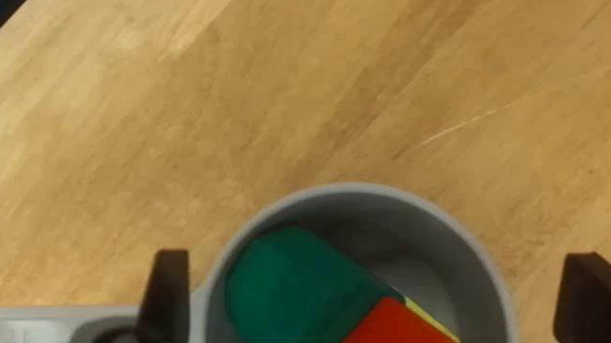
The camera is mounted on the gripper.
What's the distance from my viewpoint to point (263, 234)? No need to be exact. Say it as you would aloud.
two hundred two millimetres
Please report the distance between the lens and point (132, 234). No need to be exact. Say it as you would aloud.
two hundred sixty-one millimetres
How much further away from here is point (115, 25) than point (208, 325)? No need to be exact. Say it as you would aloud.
eighty-nine millimetres
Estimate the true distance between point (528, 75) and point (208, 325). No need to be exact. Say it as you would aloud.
one hundred forty-nine millimetres
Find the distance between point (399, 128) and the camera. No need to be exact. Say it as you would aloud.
two hundred sixty-one millimetres
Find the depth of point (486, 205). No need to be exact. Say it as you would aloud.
two hundred fifty-two millimetres
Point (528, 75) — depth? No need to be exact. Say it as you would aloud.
two hundred sixty-one millimetres
